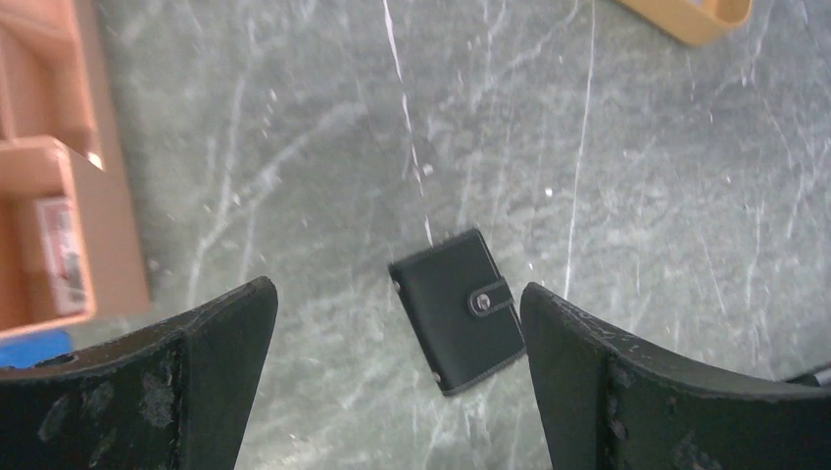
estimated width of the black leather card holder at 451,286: 3.1 inches
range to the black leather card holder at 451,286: 12.3 inches
